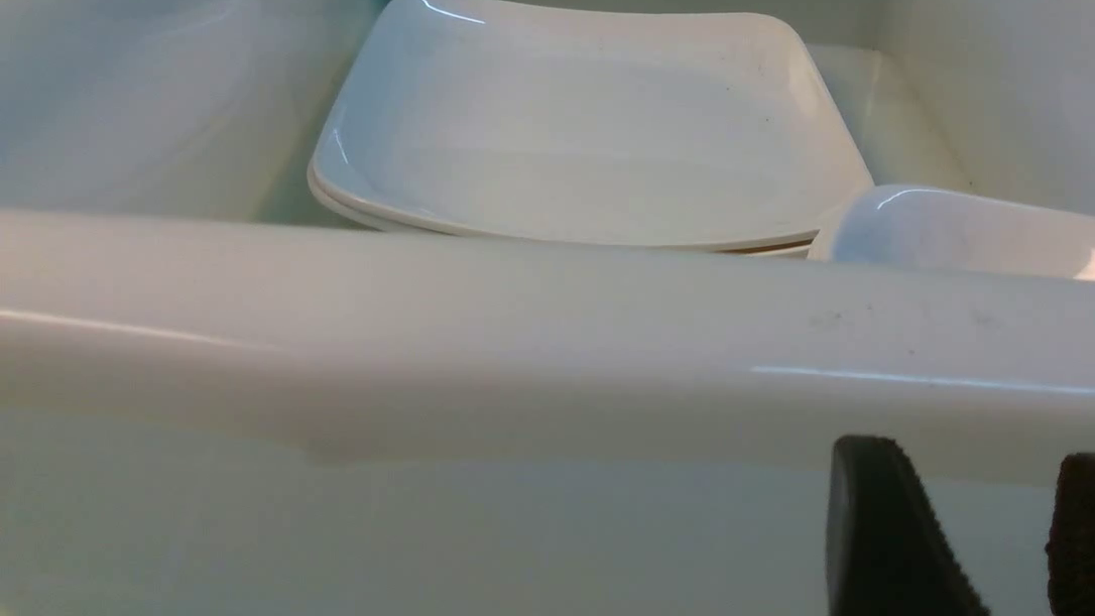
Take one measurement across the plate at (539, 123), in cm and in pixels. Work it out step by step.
Actual size ≈ 22.5 cm
Edge pixels: (334, 105), (852, 141)
Size in the image = √((852 − 334)² + (141 − 105)²) = 519 px
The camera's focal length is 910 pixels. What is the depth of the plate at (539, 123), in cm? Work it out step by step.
Distance from the camera = focal length × actual size ÷ size in the image = 910 × 22.5 ÷ 519 = 39.5 cm
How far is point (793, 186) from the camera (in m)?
0.40
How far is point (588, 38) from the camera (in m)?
0.48
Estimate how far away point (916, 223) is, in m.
0.31
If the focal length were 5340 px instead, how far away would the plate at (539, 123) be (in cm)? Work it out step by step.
Distance from the camera = focal length × actual size ÷ size in the image = 5340 × 22.5 ÷ 519 = 231.5 cm
